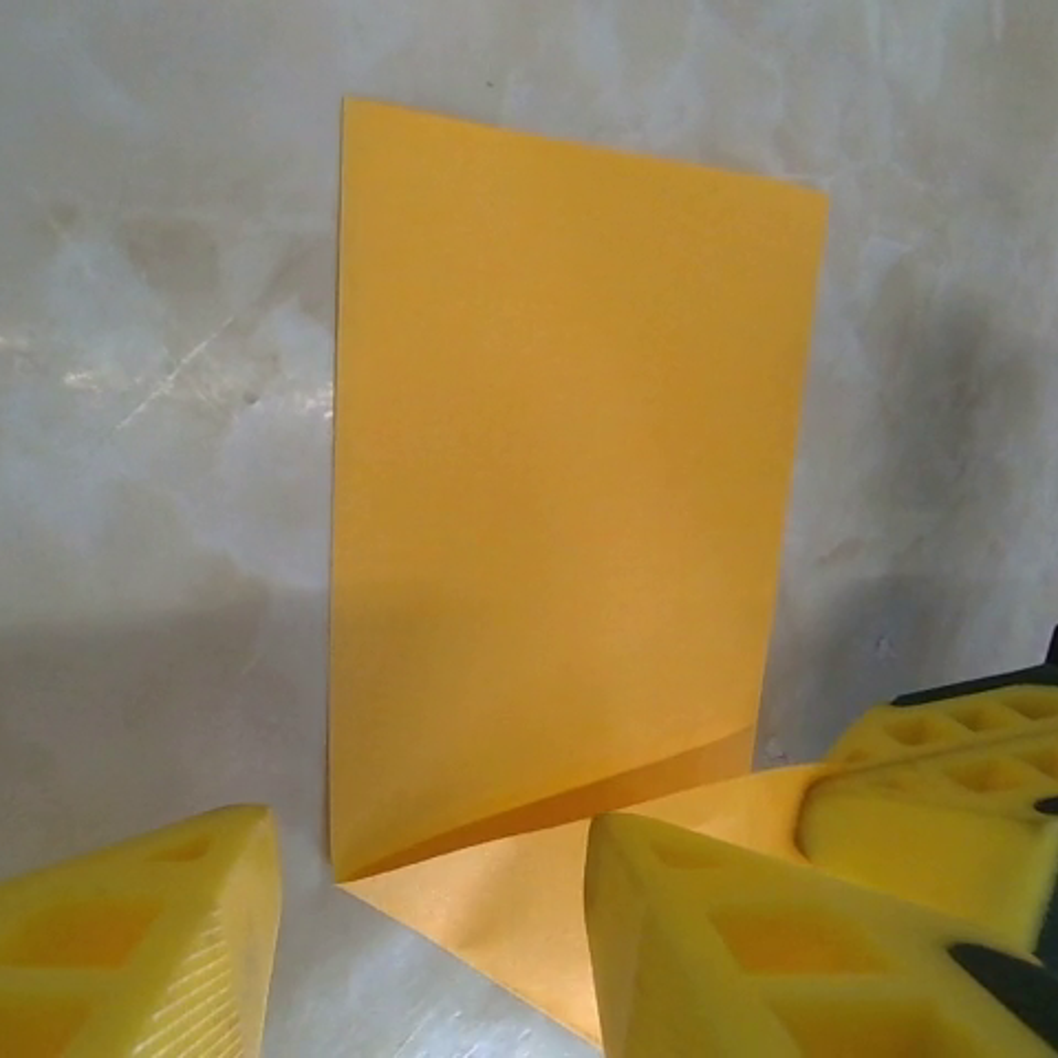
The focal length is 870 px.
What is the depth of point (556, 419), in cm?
12.5
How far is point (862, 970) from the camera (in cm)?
6.3
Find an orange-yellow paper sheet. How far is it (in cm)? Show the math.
Pixel: (576, 325)
Edges: (479, 964), (587, 149)
Span in pixels = sqrt((587 - 479)^2 + (964 - 149)^2) = 822 px
True span ≈ 12.7 cm
Depth = focal length * true span / span in pixels = 870 * 12.7 / 822 = 13.4 cm
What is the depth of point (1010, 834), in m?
0.13
